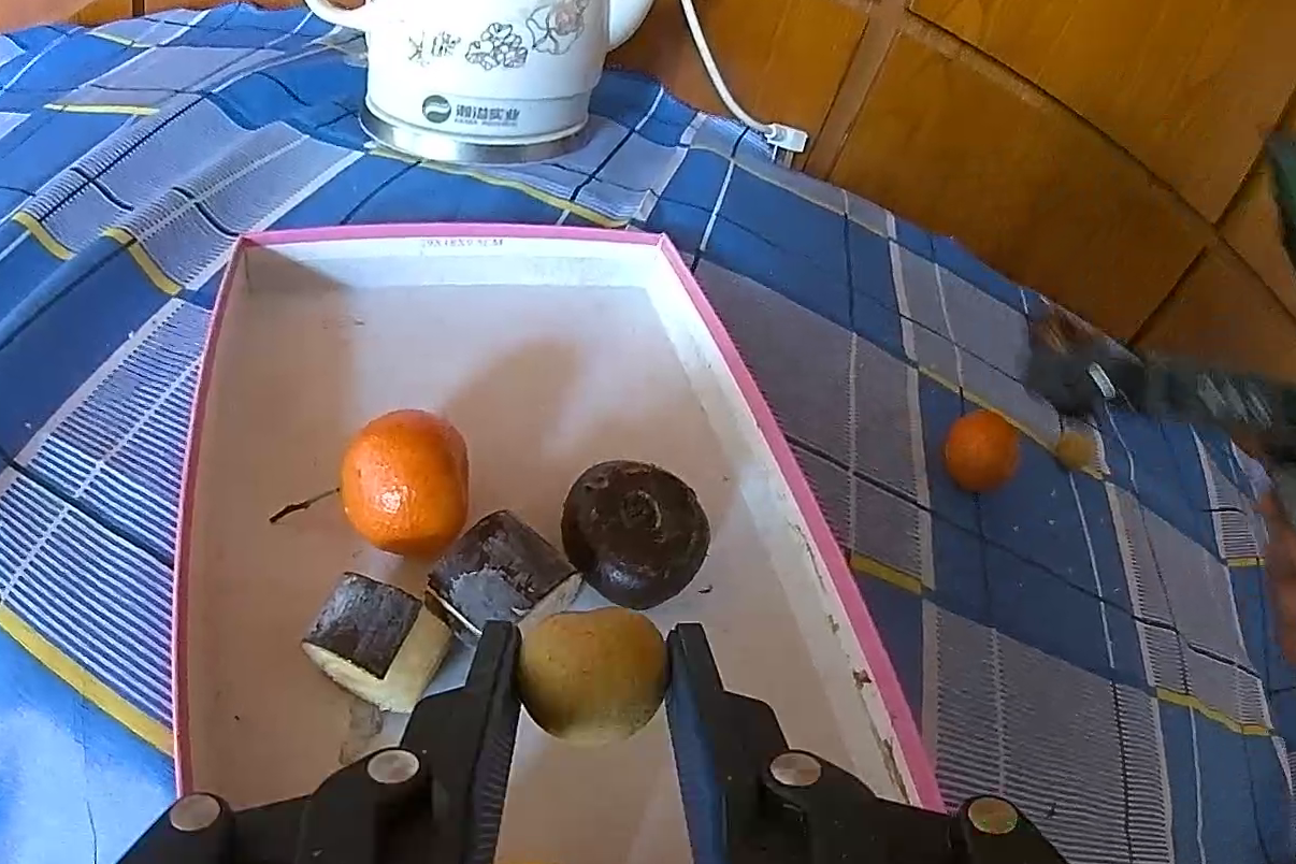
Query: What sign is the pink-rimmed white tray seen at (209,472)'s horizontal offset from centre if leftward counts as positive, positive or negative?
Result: positive
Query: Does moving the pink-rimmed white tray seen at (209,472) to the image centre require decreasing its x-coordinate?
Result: no
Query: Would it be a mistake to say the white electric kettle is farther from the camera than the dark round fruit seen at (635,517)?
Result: no
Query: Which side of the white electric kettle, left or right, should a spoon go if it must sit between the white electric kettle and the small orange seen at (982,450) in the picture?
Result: right
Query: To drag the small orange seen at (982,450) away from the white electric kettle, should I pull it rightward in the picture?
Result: yes
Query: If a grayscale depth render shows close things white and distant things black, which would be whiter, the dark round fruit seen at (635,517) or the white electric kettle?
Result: the dark round fruit
